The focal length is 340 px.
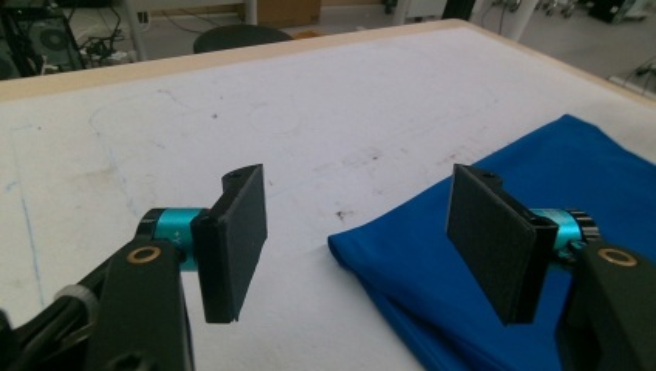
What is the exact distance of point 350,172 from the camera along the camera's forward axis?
0.904 ft

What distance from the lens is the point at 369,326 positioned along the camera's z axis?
0.184 metres

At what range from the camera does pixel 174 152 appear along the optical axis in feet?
0.872

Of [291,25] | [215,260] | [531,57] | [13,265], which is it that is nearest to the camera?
[215,260]

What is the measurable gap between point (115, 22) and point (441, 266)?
214.7 centimetres

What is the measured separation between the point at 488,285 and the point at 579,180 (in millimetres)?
288

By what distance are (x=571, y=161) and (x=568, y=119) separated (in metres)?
0.078

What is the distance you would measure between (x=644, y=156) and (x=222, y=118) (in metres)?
0.440

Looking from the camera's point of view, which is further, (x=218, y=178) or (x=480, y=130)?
(x=480, y=130)

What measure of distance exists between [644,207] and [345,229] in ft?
0.871

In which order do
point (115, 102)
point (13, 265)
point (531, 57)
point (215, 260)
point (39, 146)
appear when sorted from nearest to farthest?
point (215, 260) < point (13, 265) < point (39, 146) < point (115, 102) < point (531, 57)

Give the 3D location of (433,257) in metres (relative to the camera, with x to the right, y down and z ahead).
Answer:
(0.069, 0.047, 0.220)

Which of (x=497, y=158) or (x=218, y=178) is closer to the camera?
(x=218, y=178)

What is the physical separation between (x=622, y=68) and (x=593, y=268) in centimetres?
354.3

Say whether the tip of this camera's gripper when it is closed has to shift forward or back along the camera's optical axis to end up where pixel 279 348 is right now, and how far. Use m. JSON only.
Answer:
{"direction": "forward", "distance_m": 0.058}

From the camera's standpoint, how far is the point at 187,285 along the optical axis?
0.187m

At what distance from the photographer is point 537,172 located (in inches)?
11.96

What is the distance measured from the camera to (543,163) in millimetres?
315

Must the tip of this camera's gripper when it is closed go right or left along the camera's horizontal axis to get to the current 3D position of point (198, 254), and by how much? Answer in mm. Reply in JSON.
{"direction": "left", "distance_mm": 39}

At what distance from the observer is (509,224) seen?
0.080 meters

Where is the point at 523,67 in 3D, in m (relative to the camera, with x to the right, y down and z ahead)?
(0.297, -0.180, 0.506)

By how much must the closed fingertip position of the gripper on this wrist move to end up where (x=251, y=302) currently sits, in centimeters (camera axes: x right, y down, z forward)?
(-5.2, 6.2, 7.3)

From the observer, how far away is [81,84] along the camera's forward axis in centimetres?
32.0

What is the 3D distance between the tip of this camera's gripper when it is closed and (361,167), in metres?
0.172

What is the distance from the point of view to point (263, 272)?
0.199 metres

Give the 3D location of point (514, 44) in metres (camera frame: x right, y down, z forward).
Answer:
(0.326, -0.249, 0.585)

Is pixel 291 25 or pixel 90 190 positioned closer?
pixel 90 190
